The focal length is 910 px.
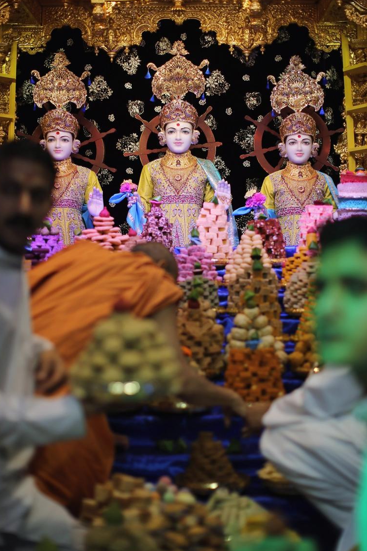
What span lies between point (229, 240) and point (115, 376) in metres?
4.73

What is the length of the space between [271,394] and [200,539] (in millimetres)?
1795

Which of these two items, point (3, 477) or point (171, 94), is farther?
point (171, 94)

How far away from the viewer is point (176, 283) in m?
5.21

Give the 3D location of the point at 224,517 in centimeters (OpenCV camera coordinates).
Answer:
(11, 63, 239)

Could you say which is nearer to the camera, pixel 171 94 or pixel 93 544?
pixel 93 544

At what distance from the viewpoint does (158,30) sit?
8.44m

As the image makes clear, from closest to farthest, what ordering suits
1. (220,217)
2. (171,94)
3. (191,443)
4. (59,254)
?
1. (59,254)
2. (191,443)
3. (220,217)
4. (171,94)

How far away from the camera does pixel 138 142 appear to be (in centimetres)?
845

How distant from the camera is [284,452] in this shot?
2.64 metres

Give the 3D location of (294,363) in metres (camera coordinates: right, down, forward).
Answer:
(0.54, 0.42, 4.39)

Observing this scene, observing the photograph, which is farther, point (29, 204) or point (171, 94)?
point (171, 94)

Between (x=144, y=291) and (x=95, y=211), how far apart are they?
4.74 metres

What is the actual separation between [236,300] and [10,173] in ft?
11.1

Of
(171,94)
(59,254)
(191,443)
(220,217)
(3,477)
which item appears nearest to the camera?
(3,477)

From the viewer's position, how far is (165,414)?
11.9 ft

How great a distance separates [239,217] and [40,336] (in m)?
6.52

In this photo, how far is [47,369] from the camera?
188 cm

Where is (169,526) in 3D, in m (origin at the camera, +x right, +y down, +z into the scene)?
(-0.03, 0.57, 2.09)

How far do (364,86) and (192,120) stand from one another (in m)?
1.60

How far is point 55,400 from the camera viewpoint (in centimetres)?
183

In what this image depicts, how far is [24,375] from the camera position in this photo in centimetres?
190

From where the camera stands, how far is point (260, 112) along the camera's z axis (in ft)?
28.0
